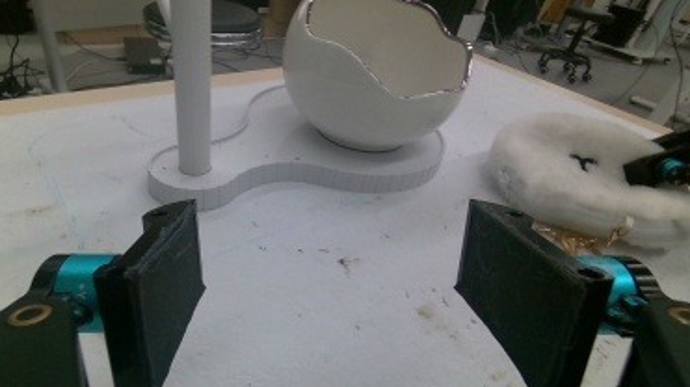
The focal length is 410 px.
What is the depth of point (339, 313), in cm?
20.3
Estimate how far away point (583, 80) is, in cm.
269.3
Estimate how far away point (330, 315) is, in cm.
20.2
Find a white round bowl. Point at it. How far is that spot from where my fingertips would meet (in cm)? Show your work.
Where the fingertips would meet: at (330, 250), depth ~ 11.4 cm
White round bowl: at (354, 71), depth ~ 24.8 cm
Forward = object depth - fingertip depth = 24.8 - 11.4 = 13.4 cm
Right of the fingertips ~ 2.6 cm
Down from the fingertips ~ -10.1 cm
Total distance = sqrt(forward**2 + right**2 + down**2) = sqrt(13.4**2 + 2.6**2 + (-10.1)**2) = 17.0 cm
